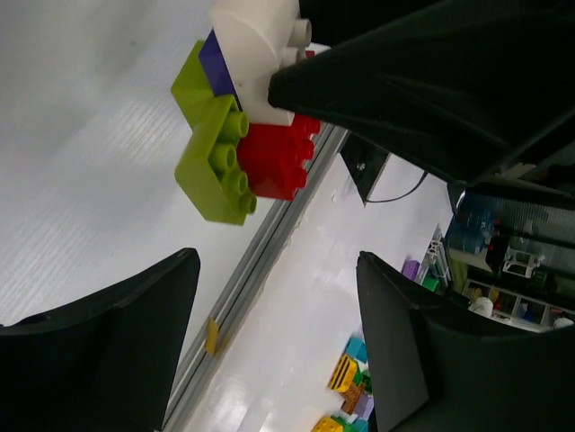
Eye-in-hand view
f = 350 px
front-most of point 265,416, point 63,319: Point 63,319
point 171,369 observed depth: 4.6 inches
closer to viewer point 388,310 vs point 507,229: Point 388,310
point 507,229 to point 171,369 straight line: 191.6 inches
distance from camera to point 217,274: 13.2 inches
lens-to-point 482,275 distance: 187.4 inches
true distance point 63,319 to point 482,275: 214.9 inches
